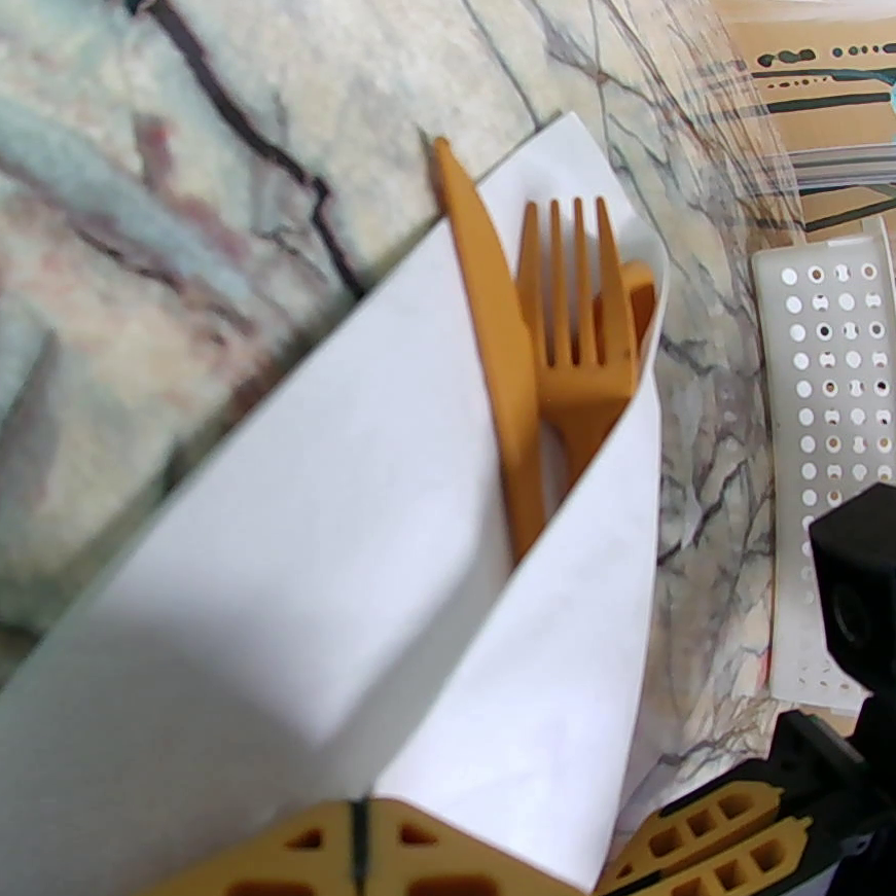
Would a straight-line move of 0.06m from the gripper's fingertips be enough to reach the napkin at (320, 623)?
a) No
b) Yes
b
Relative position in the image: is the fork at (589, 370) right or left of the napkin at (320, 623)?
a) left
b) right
b
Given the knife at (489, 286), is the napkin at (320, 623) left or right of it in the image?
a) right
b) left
b
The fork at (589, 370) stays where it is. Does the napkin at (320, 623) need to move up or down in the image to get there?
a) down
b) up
b
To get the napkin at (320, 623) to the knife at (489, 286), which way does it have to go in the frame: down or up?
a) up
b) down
a
